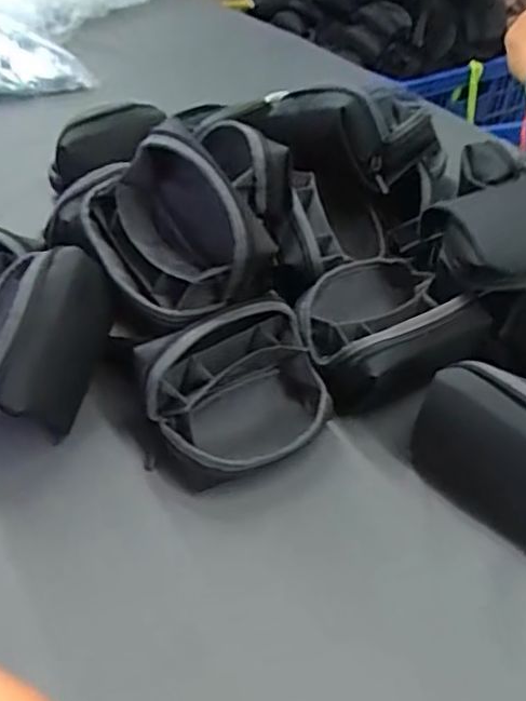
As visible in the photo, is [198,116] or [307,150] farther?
[198,116]

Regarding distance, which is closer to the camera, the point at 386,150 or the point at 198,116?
the point at 386,150

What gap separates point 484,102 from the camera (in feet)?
8.508

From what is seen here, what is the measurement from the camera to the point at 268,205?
72.3 centimetres

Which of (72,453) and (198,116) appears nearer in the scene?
(72,453)

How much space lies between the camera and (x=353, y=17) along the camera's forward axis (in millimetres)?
2356

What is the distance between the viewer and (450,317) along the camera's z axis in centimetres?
65.0

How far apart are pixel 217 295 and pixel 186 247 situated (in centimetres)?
9.1

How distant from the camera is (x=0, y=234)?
2.472ft

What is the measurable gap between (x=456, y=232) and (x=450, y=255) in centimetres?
2.5

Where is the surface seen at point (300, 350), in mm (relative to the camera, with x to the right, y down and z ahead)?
(36, 1, 642)

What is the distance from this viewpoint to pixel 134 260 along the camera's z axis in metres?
0.650

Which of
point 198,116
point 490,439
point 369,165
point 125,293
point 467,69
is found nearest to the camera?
point 490,439

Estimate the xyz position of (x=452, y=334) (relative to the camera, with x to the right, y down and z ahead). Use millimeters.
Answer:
(184, -15, 655)

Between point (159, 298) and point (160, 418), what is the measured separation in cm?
11.2

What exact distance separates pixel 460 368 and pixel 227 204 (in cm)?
24.3

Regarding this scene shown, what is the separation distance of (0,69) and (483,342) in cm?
139.6

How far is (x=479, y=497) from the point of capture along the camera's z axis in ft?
1.938

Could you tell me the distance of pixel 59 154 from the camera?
97.8 centimetres

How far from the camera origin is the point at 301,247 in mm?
749

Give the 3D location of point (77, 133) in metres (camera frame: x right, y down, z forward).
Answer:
(-0.268, -0.312, 0.960)

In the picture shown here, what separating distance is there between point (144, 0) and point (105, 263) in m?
1.826

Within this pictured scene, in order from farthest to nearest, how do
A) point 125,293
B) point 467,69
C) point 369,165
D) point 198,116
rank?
point 467,69, point 198,116, point 369,165, point 125,293
